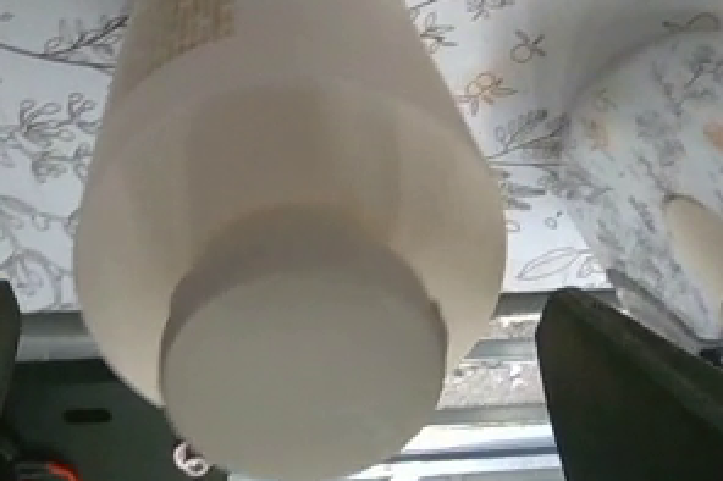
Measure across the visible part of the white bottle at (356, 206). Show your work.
True size ≈ 6.6 cm
Edge pixels: (97, 142), (505, 244)
Apparent size = √((505 − 97)² + (244 − 142)²) = 421 px
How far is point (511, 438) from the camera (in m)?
0.342
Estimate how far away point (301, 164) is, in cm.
13.5
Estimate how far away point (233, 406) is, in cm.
12.8
